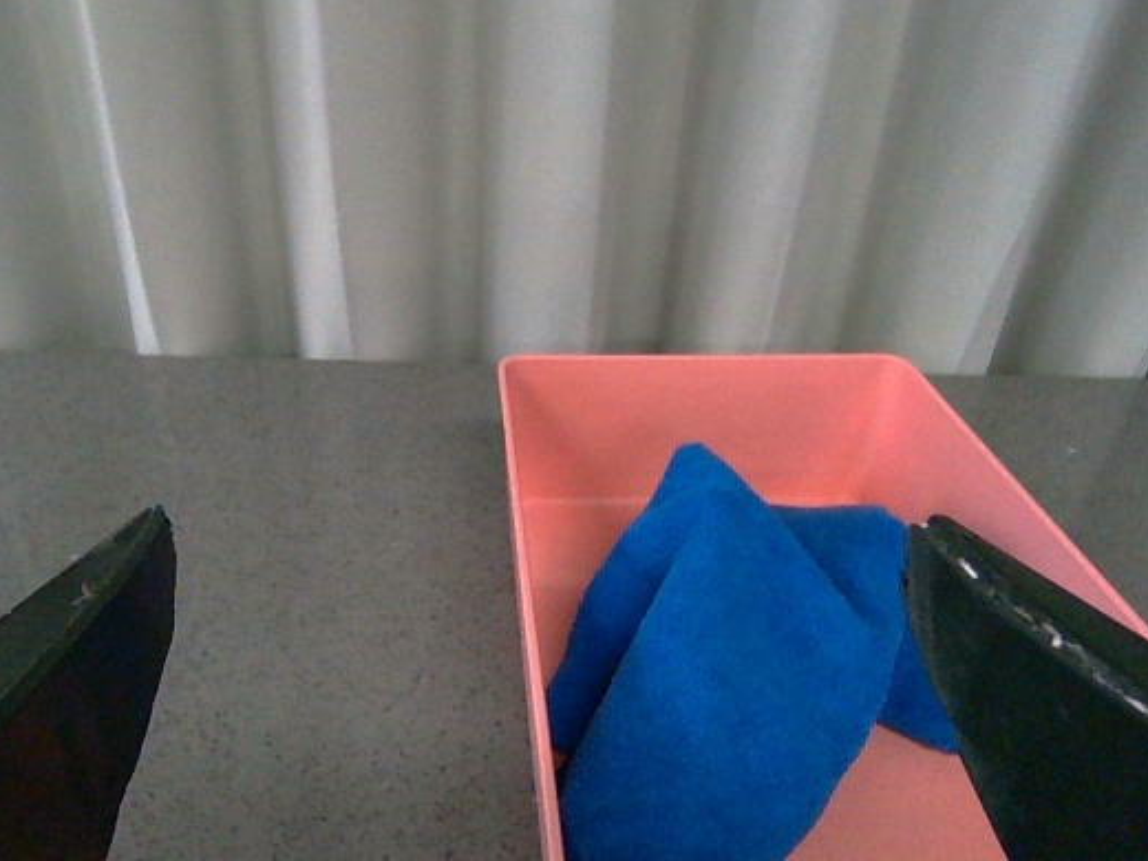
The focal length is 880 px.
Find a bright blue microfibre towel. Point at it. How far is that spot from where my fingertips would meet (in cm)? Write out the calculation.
Where the fingertips would meet: at (521, 539), depth ~ 10.0 cm
Bright blue microfibre towel: at (720, 685), depth ~ 33.7 cm
Forward = object depth - fingertip depth = 33.7 - 10.0 = 23.7 cm
Right of the fingertips ~ 9.5 cm
Down from the fingertips ~ 11.0 cm
Straight-line distance = sqrt(forward**2 + right**2 + down**2) = sqrt(23.7**2 + 9.5**2 + 11.0**2) = 27.8 cm
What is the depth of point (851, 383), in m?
0.523
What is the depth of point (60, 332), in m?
0.767
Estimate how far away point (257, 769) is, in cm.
40.0
